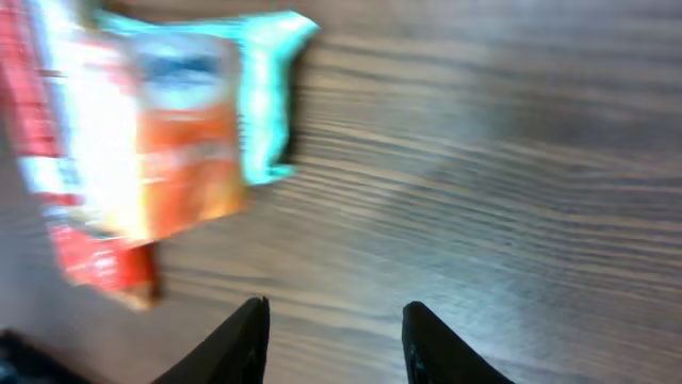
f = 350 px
### How far off is the spot at pixel (x=239, y=333) from whoever took this picture?
7.2 cm

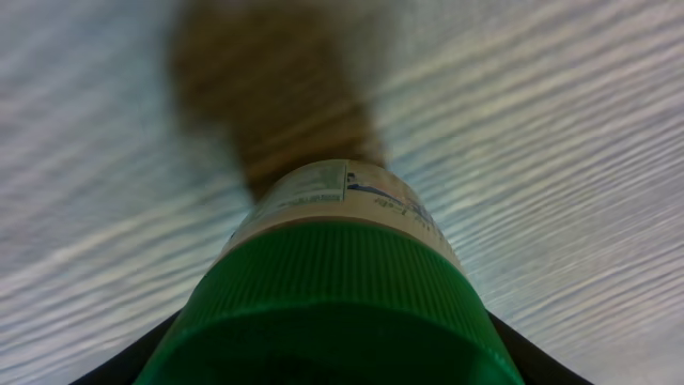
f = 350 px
### How far off is the spot at pixel (x=498, y=101) from whoever took this picture?
13.6 cm

